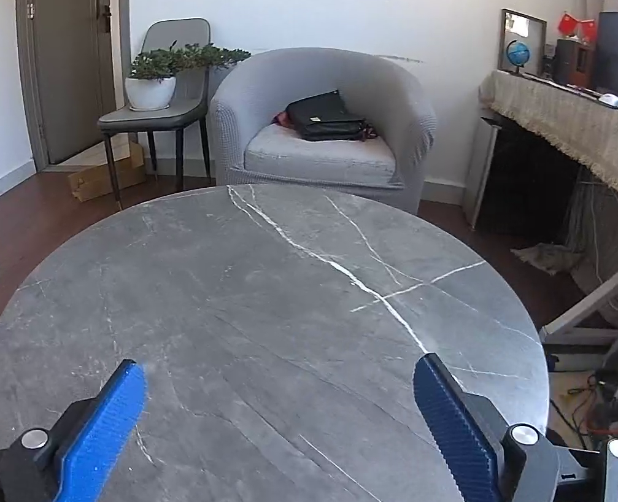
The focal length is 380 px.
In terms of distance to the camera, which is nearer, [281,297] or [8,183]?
[281,297]

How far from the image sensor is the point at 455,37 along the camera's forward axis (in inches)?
55.00

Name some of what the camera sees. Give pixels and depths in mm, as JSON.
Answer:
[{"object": "round table", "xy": [267, 332], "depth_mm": 280}]

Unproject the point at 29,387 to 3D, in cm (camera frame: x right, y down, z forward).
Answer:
(-19.7, 9.8, 20.2)

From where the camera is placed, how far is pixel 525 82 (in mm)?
1130

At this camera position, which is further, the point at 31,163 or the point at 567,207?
the point at 31,163

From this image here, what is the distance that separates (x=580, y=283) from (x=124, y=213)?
5.183ft

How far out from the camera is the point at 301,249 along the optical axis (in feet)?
1.254

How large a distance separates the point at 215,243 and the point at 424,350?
0.232 meters

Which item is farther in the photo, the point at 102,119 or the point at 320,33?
the point at 320,33

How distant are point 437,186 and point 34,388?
181.4cm

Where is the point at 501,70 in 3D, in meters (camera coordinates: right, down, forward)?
(0.888, -0.812, 1.412)

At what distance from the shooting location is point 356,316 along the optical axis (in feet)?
0.986

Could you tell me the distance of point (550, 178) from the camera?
4.482 feet

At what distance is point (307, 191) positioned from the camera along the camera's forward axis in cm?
50.8

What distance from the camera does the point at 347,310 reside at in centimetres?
30.6

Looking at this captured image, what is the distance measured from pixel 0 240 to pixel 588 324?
92.14 inches

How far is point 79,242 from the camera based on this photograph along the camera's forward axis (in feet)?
1.199
